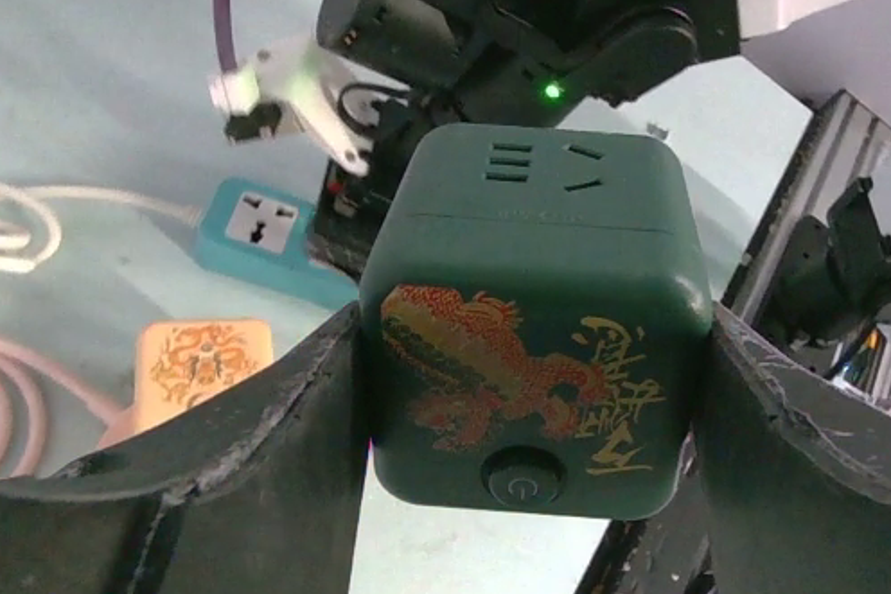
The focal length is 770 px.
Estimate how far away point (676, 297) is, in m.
0.118
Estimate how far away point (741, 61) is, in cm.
79.3
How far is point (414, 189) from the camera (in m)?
0.136
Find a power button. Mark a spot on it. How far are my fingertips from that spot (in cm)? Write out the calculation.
Where the fingertips would meet: at (537, 312), depth: about 14.9 cm
Power button: at (520, 471), depth: about 13.2 cm
Forward = object depth - fingertip depth = 13.2 - 14.9 = -1.7 cm
Right of the fingertips: about -0.3 cm
Down from the fingertips: about 2.5 cm
Total distance = sqrt(forward^2 + right^2 + down^2) = sqrt((-1.7)^2 + (-0.3)^2 + 2.5^2) = 3.0 cm
